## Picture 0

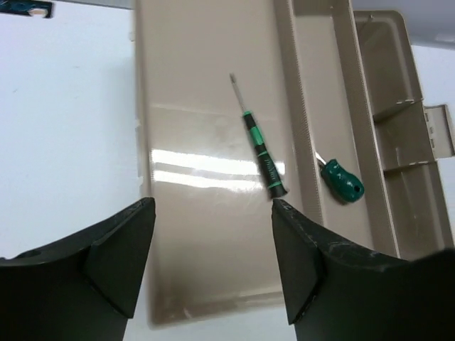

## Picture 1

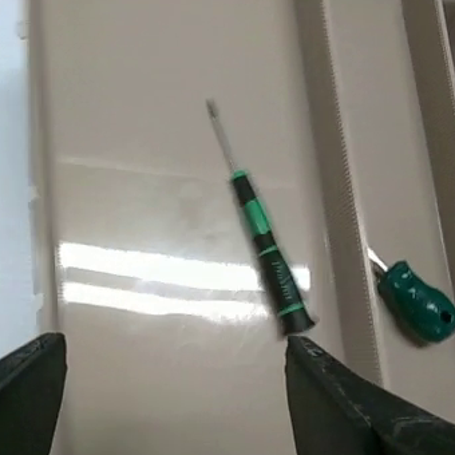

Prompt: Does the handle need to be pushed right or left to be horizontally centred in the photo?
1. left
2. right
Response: 1.

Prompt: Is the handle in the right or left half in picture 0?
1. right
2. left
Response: 1.

